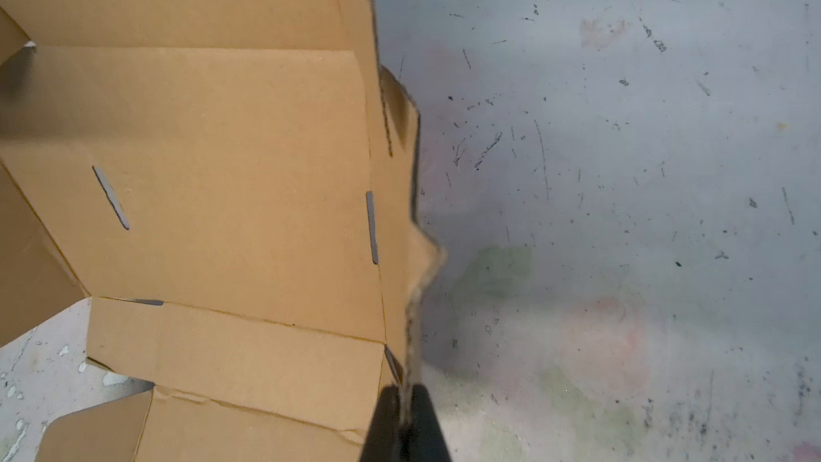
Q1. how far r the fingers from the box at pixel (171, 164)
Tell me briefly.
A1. Around 5.7 inches to the box.

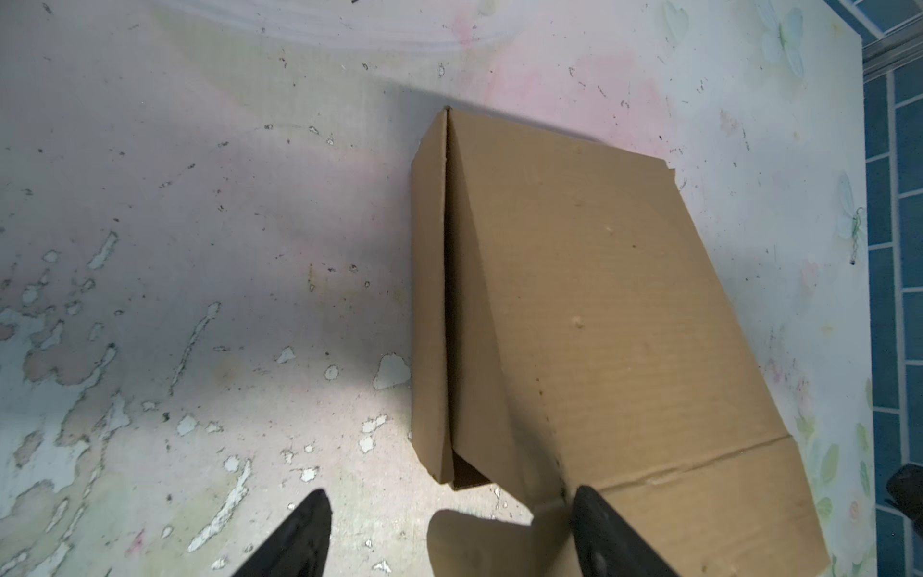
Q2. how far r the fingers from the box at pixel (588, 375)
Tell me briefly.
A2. Around 2.6 inches to the box.

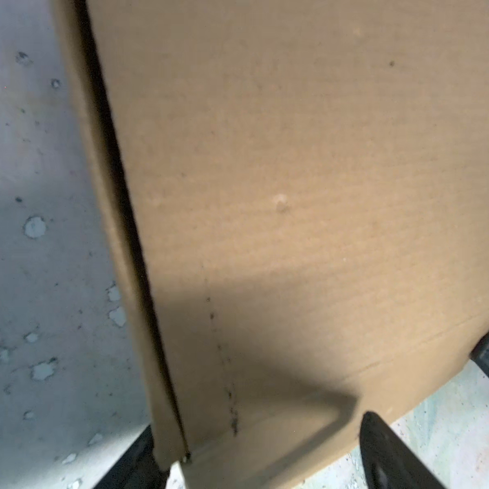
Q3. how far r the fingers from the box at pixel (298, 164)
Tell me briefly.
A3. Around 3.2 inches to the box.

